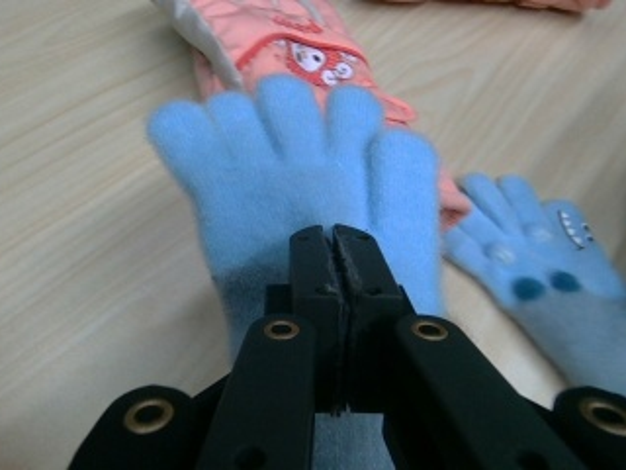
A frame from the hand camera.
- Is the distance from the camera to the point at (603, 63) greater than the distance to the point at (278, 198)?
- Yes
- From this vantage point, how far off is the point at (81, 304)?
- 17.7 centimeters
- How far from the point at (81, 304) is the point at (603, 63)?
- 38.5 centimeters
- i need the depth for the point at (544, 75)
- 30.9 centimeters
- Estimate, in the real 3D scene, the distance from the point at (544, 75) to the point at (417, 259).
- 25.7 centimeters
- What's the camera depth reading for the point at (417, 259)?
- 12.6 centimeters
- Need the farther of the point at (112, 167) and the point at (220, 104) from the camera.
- The point at (112, 167)
